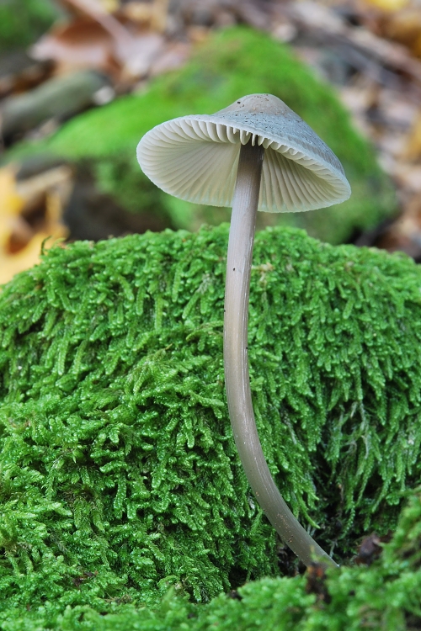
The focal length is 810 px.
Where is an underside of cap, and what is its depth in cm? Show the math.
Pixel: (216, 155)
Opposite edges: (139, 146), (343, 170)
Span in pixels = sqrt((343 - 139)^2 + (170 - 146)^2) = 205 px
Actual span ≈ 3.7 cm
Depth = focal length * actual span / span in pixels = 810 * 3.7 / 205 = 14.6 cm
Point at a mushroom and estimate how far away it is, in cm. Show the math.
Pixel: (248, 182)
Opposite edges: (238, 101), (306, 562)
Span in pixels = sqrt((306 - 238)^2 + (562 - 101)^2) = 466 px
Actual span ≈ 7.8 cm
Depth = focal length * actual span / span in pixels = 810 * 7.8 / 466 = 13.6 cm
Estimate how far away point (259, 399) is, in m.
0.154
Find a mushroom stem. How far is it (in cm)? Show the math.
Pixel: (241, 361)
Opposite edges: (241, 145), (305, 563)
Span in pixels = sqrt((305 - 241)^2 + (563 - 145)^2) = 423 px
Actual span ≈ 7.0 cm
Depth = focal length * actual span / span in pixels = 810 * 7.0 / 423 = 13.4 cm
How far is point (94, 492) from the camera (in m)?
0.138
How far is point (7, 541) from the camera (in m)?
0.127
